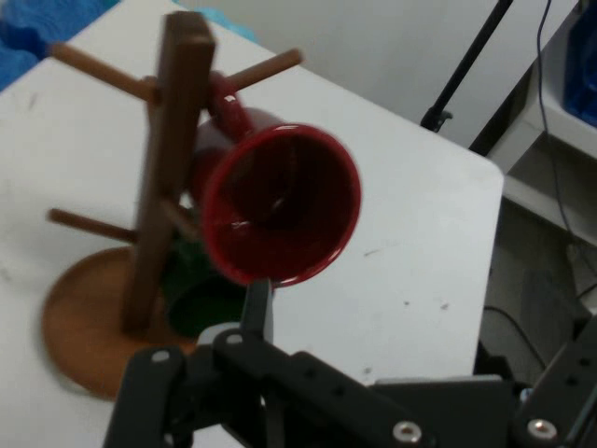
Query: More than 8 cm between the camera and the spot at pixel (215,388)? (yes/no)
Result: yes
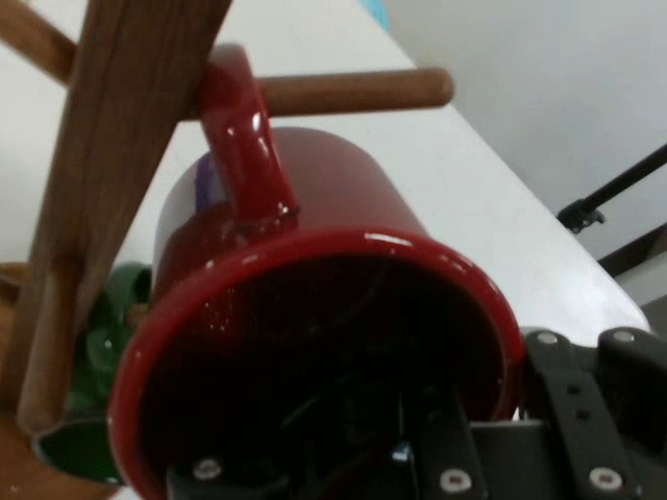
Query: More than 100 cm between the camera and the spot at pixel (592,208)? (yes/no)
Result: no
